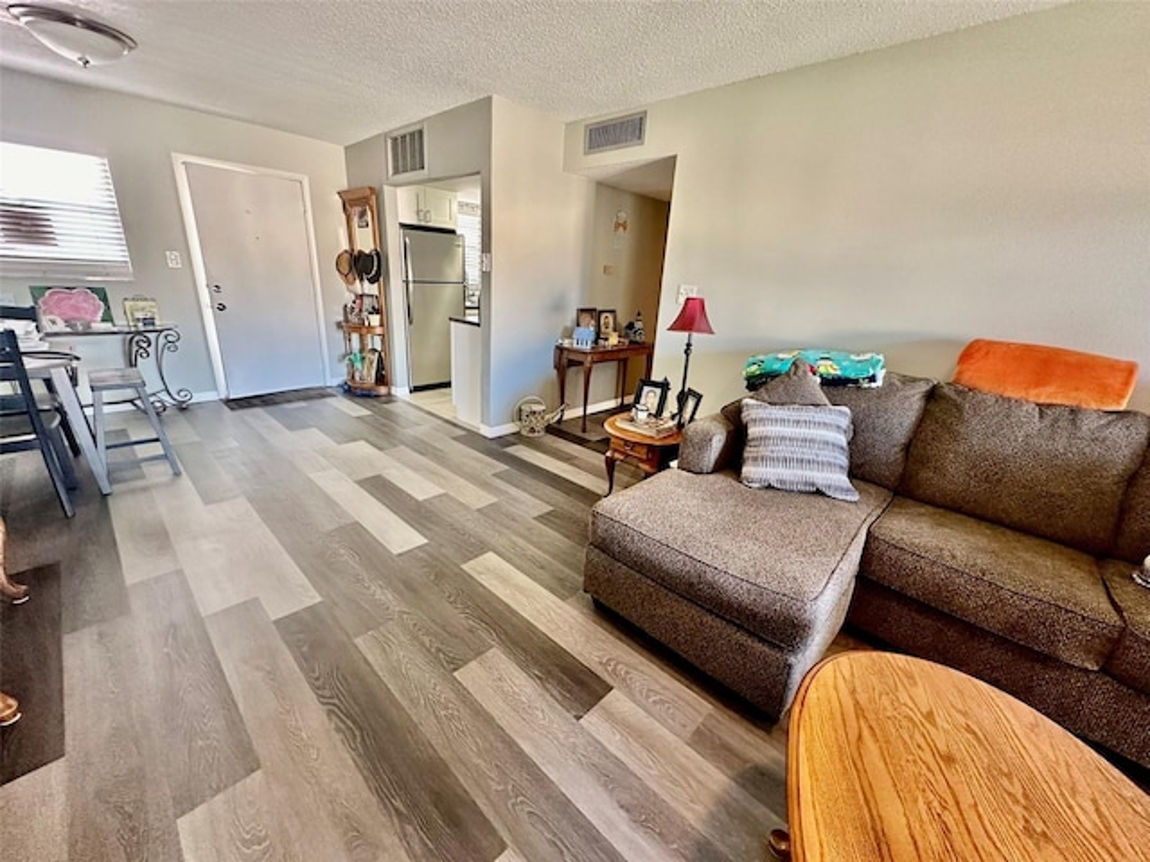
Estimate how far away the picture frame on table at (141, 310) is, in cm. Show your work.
Edge pixels: (124, 312), (158, 312)
Physical size ≈ 27.5 cm
Size in pixels = 158 − 124 = 34 px
Focal length ≈ 460 px
Distance from the camera = focal length × physical size / size in pixels = 460 × 27.5 / 34 = 372.1 cm
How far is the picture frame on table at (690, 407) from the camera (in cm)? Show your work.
Edge pixels: (695, 389), (684, 427)
Physical size ≈ 21.0 cm
Size in pixels = √((695 − 684)² + (427 − 389)²) = 40 px
Distance from the camera = focal length × physical size / size in pixels = 460 × 21.0 / 40 = 241.5 cm
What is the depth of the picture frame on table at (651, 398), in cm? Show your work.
Edge pixels: (652, 379), (652, 417)
Physical size ≈ 21.8 cm
Size in pixels = 417 − 379 = 38 px
Distance from the camera = focal length × physical size / size in pixels = 460 × 21.8 / 38 = 263.9 cm
